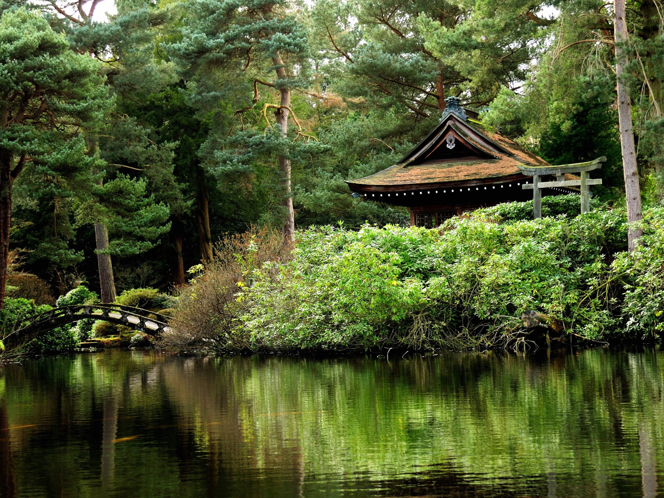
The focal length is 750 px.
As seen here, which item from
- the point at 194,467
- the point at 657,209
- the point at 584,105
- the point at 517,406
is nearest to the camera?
the point at 194,467

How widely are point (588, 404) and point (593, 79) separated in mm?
13419

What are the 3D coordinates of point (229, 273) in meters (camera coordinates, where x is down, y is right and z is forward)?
(0.59, -2.46, 18.02)

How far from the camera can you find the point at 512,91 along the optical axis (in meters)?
22.9

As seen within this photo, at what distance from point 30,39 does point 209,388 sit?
1298 cm

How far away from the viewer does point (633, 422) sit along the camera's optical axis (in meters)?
6.40

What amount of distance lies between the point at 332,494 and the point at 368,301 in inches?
413

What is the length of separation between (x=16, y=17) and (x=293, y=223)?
534 inches

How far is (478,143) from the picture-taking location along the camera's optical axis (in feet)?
76.6

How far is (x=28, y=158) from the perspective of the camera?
22.3m

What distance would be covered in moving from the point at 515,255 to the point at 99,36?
65.8 feet

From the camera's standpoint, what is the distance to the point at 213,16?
94.3ft

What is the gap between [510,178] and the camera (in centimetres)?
2088

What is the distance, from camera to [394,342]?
15660 mm

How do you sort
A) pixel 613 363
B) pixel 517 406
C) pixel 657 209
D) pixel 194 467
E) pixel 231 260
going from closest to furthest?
pixel 194 467
pixel 517 406
pixel 613 363
pixel 657 209
pixel 231 260

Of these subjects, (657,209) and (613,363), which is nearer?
(613,363)

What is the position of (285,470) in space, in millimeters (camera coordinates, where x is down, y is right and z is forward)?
(1563, -325, 5273)

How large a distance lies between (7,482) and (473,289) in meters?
11.3

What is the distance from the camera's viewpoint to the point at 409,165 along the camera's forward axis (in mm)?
24087

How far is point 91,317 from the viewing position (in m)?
21.7

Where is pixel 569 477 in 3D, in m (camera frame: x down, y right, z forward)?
(1.43, 1.49, 4.67)

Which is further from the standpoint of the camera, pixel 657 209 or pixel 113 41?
pixel 113 41

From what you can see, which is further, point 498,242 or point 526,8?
point 526,8
